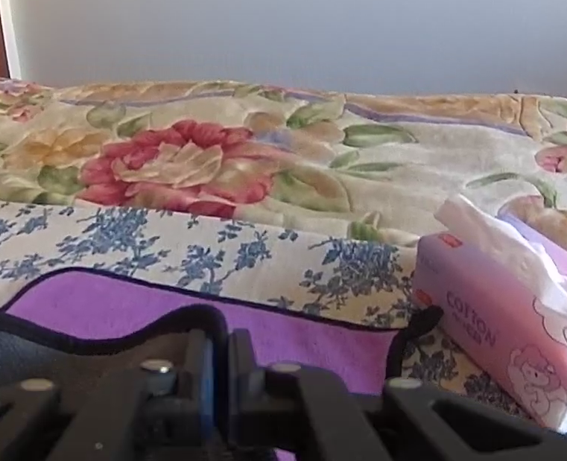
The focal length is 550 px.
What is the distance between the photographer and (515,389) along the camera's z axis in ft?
0.96

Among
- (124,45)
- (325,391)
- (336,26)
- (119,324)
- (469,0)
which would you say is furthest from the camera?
(124,45)

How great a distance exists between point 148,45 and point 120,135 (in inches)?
42.19

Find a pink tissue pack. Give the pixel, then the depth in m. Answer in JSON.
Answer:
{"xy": [530, 342], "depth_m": 0.276}

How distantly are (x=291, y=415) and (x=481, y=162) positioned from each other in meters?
0.61

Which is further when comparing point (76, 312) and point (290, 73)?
point (290, 73)

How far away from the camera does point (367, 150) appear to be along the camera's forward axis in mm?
702

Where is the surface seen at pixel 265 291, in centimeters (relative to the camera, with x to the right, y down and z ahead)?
(-1.3, 4.6, 41.1)

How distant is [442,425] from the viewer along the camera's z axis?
0.07 meters

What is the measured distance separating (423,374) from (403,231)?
0.21 m

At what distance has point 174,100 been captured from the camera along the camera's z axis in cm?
86.4

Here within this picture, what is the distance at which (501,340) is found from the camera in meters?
0.30

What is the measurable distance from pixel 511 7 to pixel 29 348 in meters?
1.51

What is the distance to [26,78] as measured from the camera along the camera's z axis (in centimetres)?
189.9

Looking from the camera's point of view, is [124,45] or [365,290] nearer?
[365,290]

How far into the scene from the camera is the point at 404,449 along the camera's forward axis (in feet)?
0.25

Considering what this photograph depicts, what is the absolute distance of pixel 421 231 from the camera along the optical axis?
0.51 metres

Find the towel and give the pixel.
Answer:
(187, 320)

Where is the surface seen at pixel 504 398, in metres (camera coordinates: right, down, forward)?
(0.135, 0.101, 0.305)
